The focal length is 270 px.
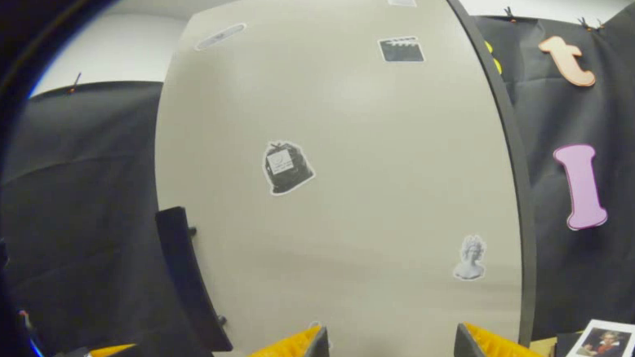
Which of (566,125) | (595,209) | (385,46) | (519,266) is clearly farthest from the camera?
(566,125)

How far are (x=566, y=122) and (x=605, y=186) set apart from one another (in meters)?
0.290

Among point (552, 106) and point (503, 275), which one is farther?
point (552, 106)

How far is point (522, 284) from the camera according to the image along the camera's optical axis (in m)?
0.197

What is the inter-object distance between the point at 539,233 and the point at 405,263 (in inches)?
27.38

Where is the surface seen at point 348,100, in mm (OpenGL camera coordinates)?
(26, 87, -248)

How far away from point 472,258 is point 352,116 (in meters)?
0.196

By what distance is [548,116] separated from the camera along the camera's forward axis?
2.080ft

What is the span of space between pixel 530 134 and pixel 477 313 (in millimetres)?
798

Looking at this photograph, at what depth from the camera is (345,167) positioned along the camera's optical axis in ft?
0.777

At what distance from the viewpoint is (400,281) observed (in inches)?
8.48

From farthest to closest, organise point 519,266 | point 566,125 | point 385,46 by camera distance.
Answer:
point 566,125, point 385,46, point 519,266

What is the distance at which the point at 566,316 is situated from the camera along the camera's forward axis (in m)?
0.438

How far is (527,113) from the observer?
68.3 centimetres

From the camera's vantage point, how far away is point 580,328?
1.274ft

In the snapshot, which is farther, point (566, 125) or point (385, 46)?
point (566, 125)

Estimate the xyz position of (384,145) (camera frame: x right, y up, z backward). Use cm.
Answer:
(5.9, 3.6, -23.7)

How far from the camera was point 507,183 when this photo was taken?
21.4 centimetres

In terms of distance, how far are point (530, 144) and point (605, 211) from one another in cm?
37.6

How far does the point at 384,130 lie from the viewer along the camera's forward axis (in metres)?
0.240

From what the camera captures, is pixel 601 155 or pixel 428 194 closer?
pixel 428 194

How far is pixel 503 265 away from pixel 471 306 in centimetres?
6.0

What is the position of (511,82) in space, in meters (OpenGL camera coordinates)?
(0.665, 0.461, -0.730)
